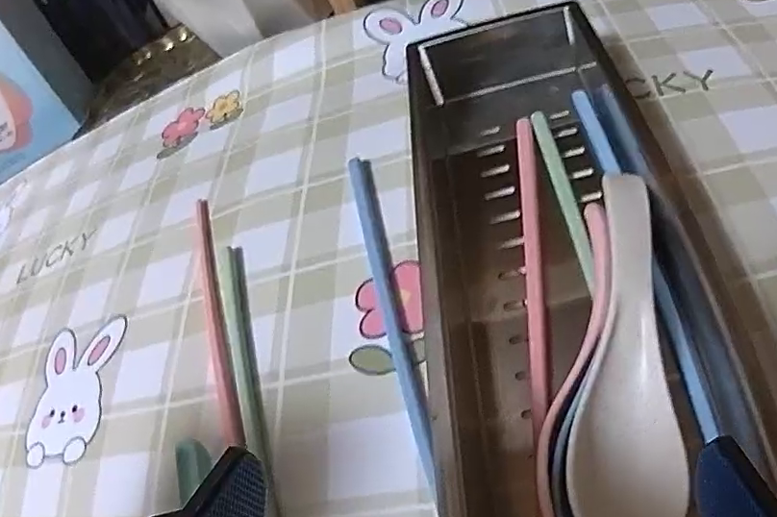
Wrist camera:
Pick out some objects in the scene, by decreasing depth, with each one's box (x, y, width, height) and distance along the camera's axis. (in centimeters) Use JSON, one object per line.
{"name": "blue chopstick", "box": [348, 159, 88, 337], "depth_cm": 26.5}
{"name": "blue chopstick", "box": [571, 90, 150, 354], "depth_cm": 26.1}
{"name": "green chopstick", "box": [530, 111, 64, 177], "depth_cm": 25.3}
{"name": "pink chopstick", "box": [195, 200, 49, 247], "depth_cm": 23.2}
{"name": "blue chopstick", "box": [592, 87, 174, 379], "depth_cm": 16.1}

